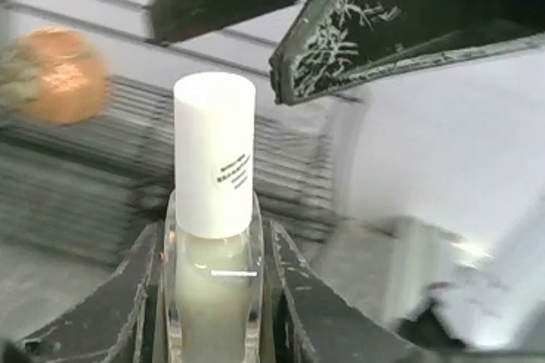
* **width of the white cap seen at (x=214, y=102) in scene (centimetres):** 1.5
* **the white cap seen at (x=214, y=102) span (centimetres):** 3.3
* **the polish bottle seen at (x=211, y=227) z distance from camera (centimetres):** 11.6
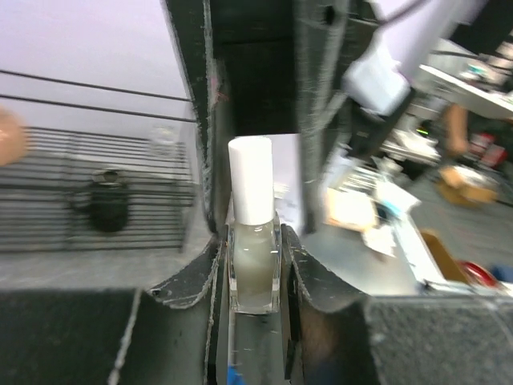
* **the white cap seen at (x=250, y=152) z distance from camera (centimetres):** 10.8
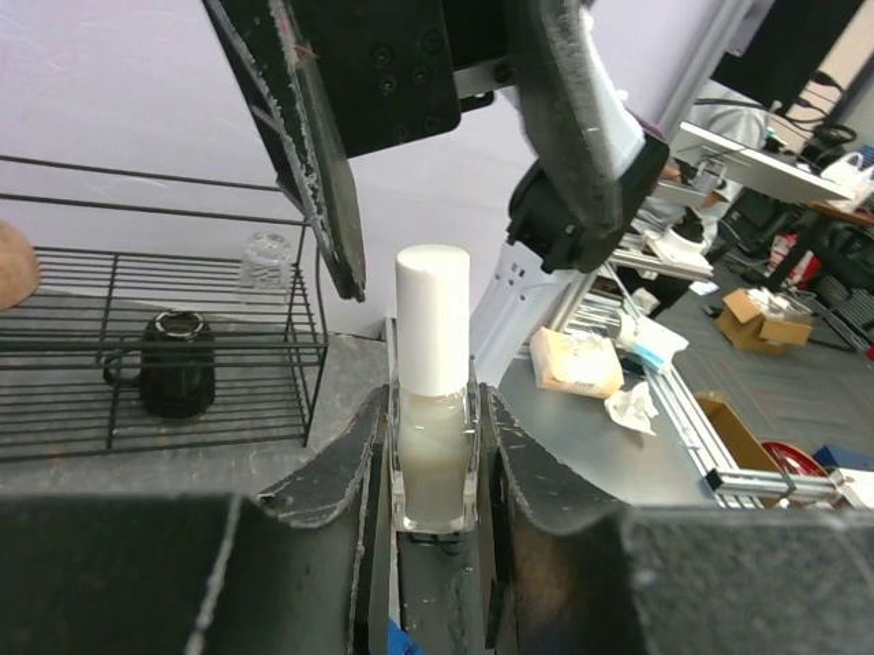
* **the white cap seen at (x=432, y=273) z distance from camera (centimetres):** 10.5
